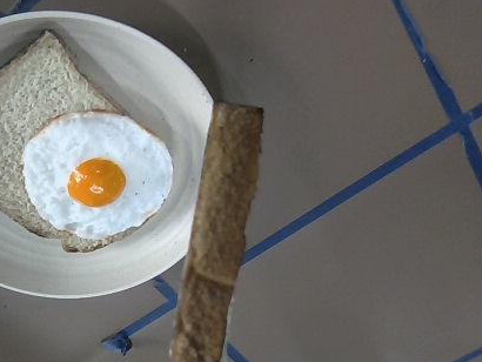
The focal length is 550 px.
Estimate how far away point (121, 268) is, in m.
0.390
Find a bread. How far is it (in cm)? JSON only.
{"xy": [234, 136], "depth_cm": 16.9}
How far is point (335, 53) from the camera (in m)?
0.338
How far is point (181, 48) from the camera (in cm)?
32.7
